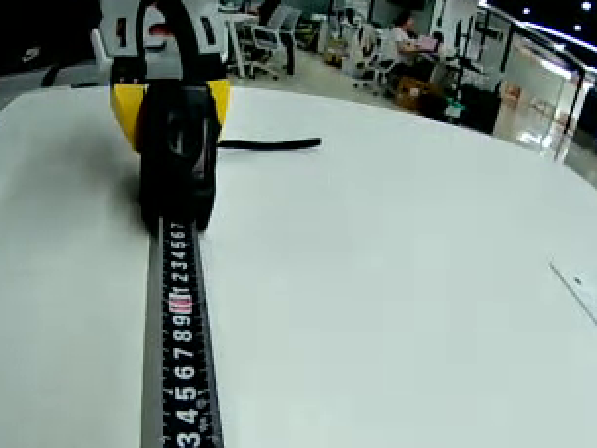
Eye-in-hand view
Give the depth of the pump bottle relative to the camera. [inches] I don't see a pump bottle.
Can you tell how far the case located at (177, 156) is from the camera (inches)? It's 9.0 inches away.
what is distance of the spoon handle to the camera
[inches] The camera can't see the spoon handle from here.
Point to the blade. (179, 378)
